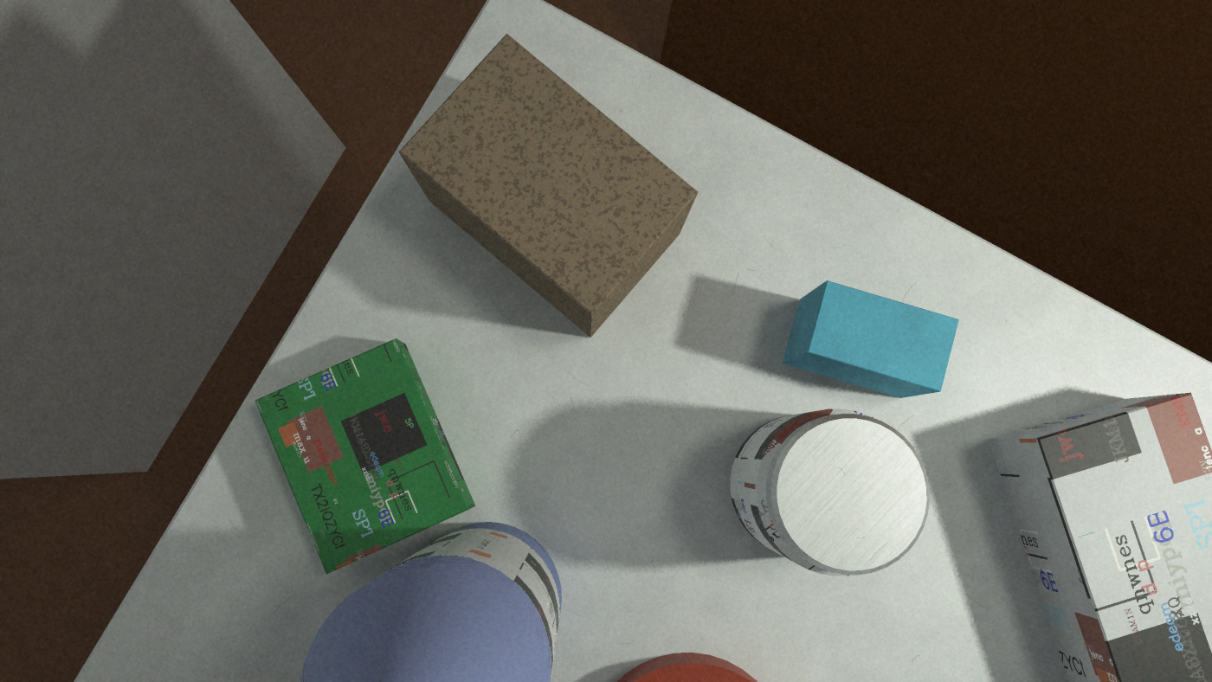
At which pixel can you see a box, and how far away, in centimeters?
[364, 454], 45.1 centimeters

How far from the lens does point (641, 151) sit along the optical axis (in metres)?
0.413

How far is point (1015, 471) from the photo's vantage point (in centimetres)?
46.4

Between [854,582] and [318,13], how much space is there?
4.014ft

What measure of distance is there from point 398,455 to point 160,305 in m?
0.777

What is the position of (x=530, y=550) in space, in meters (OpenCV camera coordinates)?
(-0.035, 0.095, 0.426)

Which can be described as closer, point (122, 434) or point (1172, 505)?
point (1172, 505)

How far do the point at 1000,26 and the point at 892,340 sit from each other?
0.586 metres

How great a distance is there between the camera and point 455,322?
0.487 metres

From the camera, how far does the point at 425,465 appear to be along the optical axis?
45.1 cm

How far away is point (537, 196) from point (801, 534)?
183 mm

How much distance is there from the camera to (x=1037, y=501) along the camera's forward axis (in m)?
0.451

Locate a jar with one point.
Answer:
(831,491)

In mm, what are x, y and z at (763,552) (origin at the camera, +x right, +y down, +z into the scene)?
(81, 108, 477)

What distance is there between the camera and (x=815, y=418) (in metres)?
0.404

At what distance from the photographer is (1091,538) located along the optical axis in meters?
0.428

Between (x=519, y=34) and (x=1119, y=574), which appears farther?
(x=519, y=34)

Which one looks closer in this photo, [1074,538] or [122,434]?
[1074,538]

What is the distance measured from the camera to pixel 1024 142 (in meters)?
1.042
